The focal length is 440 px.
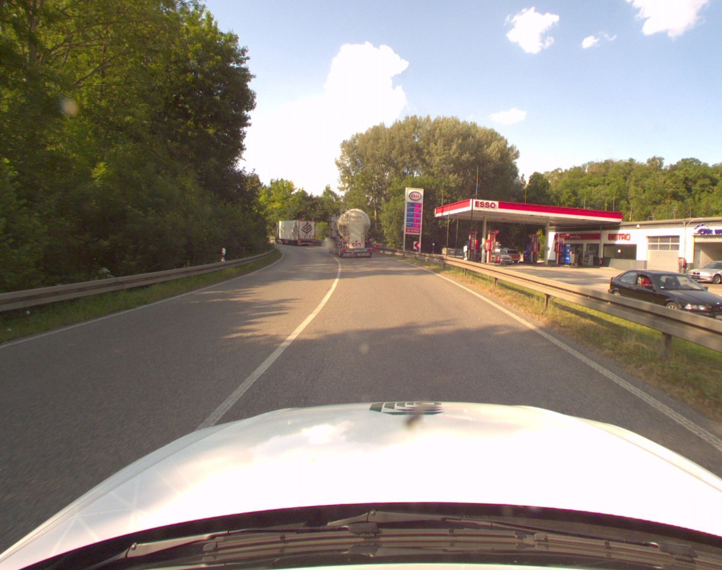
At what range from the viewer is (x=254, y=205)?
36.0m

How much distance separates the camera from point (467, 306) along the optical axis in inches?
379

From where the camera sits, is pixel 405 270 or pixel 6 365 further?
pixel 405 270

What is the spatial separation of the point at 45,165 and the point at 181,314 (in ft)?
32.8

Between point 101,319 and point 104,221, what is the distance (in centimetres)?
794

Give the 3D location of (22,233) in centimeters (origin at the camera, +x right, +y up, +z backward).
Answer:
(-713, 113, -993)

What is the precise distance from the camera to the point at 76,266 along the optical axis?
1470cm

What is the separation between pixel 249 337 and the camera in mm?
7241

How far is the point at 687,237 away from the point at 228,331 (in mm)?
36962

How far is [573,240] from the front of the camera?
46.1m

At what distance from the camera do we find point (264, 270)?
22.7m

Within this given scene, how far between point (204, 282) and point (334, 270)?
23.9 ft

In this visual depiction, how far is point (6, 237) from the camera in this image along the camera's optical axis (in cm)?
926

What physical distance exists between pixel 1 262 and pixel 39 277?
1280mm

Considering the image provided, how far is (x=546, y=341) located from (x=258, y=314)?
576 centimetres

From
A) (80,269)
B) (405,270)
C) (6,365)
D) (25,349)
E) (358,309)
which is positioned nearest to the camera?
(6,365)

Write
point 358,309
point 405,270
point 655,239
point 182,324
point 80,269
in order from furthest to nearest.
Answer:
point 655,239 → point 405,270 → point 80,269 → point 358,309 → point 182,324

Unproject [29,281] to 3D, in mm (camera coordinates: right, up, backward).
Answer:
(-7137, 129, -10242)

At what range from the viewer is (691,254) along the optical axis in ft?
104

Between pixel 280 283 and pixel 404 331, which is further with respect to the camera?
pixel 280 283

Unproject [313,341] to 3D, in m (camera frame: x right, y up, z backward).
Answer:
(-0.69, -0.82, -6.82)

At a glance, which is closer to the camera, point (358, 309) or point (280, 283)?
point (358, 309)

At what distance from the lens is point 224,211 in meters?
30.0
